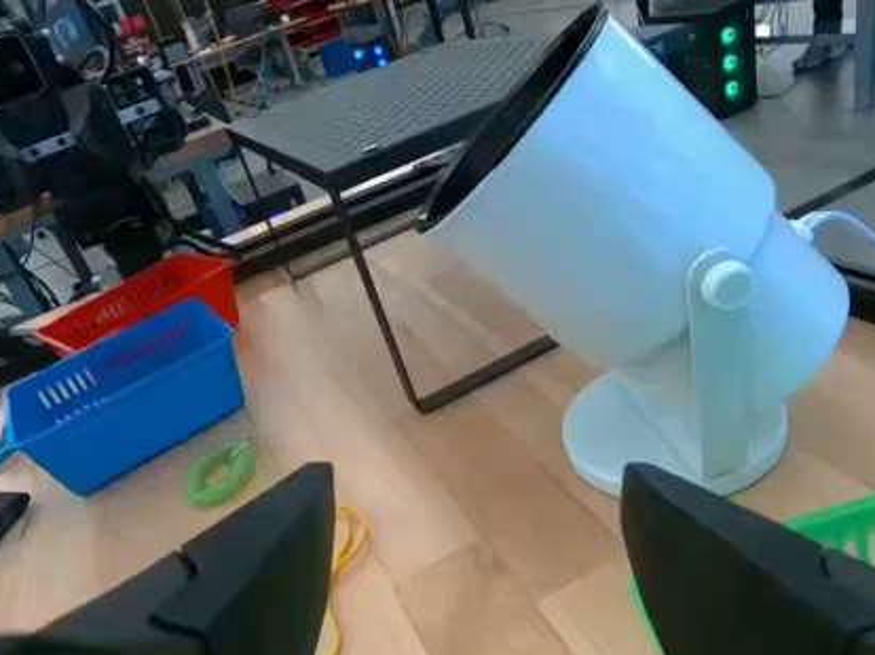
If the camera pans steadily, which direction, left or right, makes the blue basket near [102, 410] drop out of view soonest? right
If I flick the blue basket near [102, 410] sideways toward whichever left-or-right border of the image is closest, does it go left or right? left
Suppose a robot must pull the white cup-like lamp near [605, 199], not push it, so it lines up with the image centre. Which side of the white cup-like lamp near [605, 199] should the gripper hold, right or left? left
